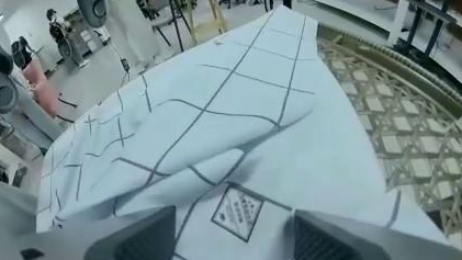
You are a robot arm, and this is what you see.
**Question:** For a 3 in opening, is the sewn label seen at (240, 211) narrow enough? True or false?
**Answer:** True

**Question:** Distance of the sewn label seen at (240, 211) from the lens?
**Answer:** That's 12.9 cm.

